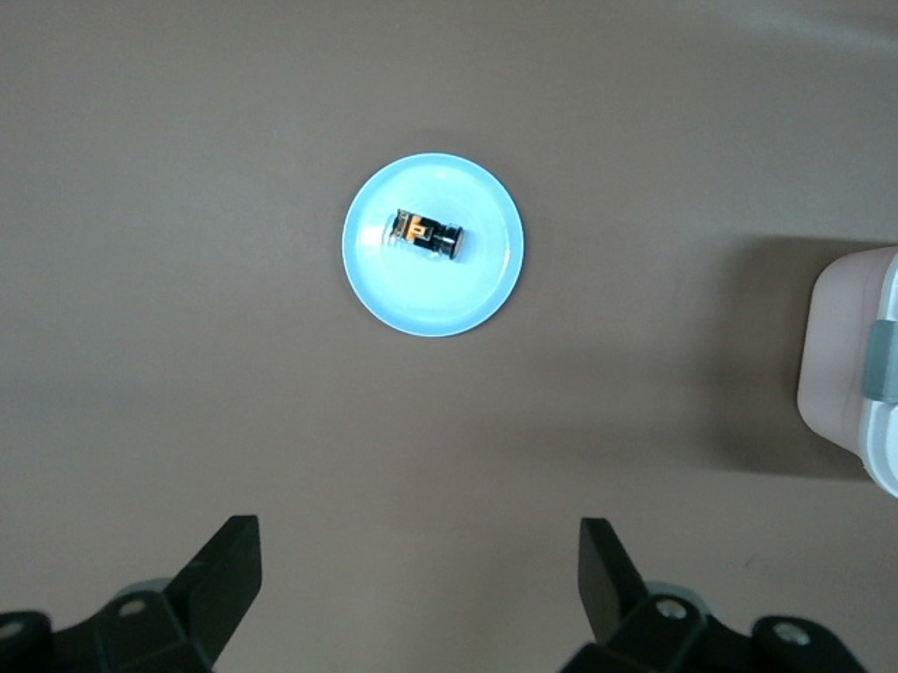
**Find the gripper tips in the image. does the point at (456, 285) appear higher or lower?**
Higher

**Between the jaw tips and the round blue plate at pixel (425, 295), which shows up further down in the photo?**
The jaw tips

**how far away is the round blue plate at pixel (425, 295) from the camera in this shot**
22.6 inches

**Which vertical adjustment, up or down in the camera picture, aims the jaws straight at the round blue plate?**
Up

